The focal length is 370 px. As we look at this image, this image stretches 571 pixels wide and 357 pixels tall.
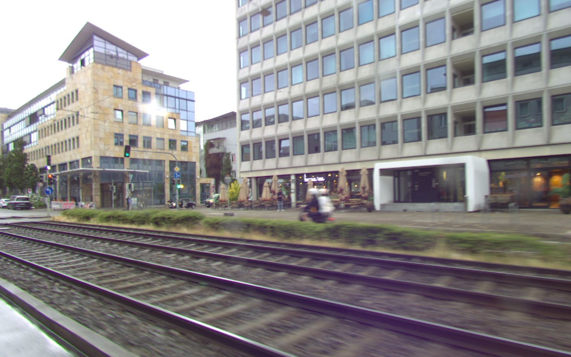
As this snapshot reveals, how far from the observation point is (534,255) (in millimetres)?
6988

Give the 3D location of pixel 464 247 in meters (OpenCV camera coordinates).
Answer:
(3.78, 1.41, 7.64)

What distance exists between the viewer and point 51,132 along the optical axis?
62.8m

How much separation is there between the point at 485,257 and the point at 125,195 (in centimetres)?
5320

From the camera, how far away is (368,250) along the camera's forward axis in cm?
889

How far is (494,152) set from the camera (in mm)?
23710

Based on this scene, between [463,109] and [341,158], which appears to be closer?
[463,109]

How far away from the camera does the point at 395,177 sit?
27525 mm

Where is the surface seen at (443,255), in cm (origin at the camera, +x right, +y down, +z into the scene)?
(333, 157, 764)

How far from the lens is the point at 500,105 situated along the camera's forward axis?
23.7m

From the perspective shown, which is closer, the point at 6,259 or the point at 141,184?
the point at 6,259

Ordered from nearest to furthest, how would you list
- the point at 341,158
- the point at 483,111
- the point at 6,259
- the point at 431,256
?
the point at 431,256
the point at 6,259
the point at 483,111
the point at 341,158

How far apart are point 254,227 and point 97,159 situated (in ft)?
151

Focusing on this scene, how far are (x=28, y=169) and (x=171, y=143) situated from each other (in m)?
25.2

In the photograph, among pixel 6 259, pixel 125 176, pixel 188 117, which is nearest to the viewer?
pixel 6 259

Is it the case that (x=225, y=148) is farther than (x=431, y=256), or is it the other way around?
(x=225, y=148)

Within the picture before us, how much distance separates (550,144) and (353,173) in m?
14.0

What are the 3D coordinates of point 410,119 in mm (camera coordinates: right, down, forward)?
(9468, -4299, 27757)

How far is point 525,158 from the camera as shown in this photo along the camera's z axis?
22.8 meters

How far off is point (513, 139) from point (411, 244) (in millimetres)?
18783

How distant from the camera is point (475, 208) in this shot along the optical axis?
21565 mm

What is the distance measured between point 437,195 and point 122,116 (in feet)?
149

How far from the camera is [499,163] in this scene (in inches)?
974
